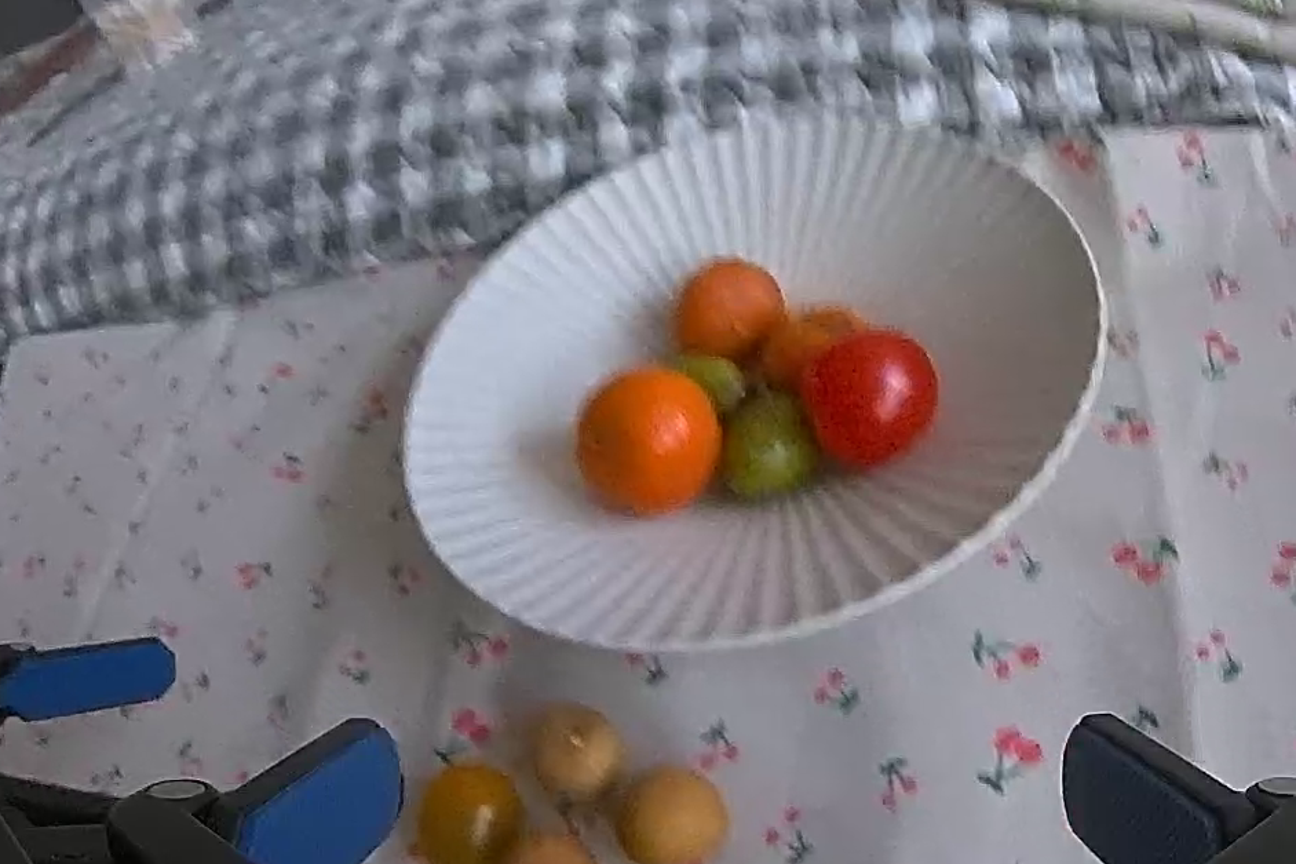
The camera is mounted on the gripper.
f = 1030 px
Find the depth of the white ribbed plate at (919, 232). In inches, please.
Roughly 13.0 inches.
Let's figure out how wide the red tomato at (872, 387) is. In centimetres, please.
Looks like 3.7 centimetres.
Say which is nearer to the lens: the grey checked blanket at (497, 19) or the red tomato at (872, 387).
Closer: the red tomato
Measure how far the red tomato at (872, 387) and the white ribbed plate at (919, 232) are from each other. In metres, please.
Straight line: 0.086 metres.
